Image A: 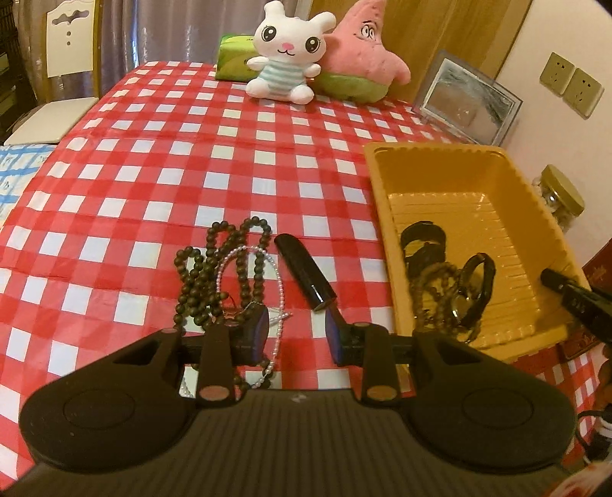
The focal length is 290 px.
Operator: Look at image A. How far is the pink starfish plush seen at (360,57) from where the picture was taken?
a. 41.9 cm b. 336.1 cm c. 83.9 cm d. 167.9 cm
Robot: a. 41.9 cm
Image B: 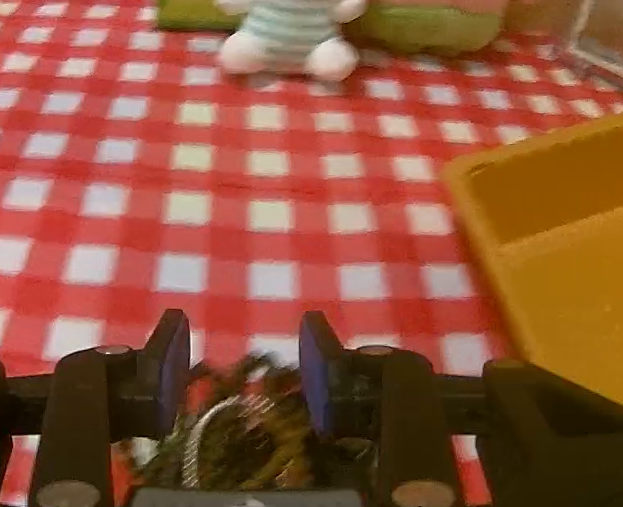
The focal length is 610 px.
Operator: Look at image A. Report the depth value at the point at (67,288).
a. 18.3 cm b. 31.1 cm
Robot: a. 18.3 cm
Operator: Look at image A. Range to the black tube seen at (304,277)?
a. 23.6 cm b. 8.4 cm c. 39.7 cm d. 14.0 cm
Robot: a. 23.6 cm
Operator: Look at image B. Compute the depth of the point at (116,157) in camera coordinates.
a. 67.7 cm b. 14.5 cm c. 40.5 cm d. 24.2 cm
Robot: c. 40.5 cm
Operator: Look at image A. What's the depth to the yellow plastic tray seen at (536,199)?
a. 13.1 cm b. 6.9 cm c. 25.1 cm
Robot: c. 25.1 cm
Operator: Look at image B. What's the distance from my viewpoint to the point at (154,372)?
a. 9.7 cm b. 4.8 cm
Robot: a. 9.7 cm
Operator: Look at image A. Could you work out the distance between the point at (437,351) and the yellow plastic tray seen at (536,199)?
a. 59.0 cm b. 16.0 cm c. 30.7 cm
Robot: c. 30.7 cm
